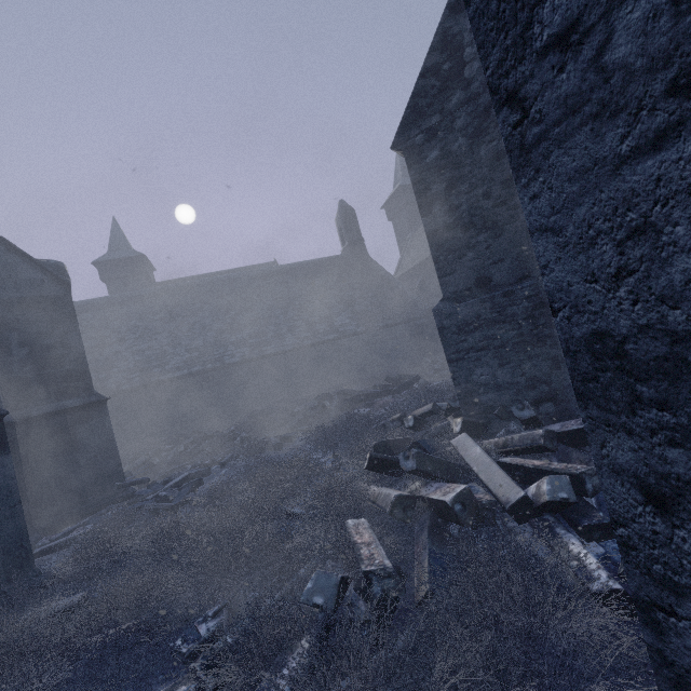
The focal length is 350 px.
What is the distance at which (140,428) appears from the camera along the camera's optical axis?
1568 cm

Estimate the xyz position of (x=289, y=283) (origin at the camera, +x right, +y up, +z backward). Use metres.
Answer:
(-3.64, 4.07, -22.64)

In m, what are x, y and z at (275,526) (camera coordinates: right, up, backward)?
(-0.77, -2.00, -3.82)

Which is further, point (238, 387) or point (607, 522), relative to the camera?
point (238, 387)

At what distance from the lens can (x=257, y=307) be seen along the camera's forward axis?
20.5m

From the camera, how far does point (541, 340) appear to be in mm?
4395

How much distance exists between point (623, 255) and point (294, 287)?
21.8m

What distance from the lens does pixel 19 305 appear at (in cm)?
672

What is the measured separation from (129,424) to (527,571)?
1746 centimetres

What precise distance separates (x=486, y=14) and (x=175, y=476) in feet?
30.2

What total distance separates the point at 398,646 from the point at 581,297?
6.93 ft

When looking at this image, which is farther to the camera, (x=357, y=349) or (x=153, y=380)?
(x=357, y=349)

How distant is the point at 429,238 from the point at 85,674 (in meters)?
5.65

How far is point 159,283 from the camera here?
33.9 metres

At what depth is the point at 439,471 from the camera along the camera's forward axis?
11.9ft

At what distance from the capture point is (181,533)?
4312 millimetres

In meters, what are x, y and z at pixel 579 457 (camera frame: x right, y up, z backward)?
(2.39, -1.14, -3.54)

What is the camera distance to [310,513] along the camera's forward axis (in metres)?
3.88

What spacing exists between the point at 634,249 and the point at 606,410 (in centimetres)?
55

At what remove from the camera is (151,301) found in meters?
21.3

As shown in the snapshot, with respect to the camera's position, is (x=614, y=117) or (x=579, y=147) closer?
(x=614, y=117)

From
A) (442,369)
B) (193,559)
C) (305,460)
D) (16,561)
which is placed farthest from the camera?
(442,369)

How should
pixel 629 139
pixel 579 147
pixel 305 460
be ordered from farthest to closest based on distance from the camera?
1. pixel 305 460
2. pixel 579 147
3. pixel 629 139
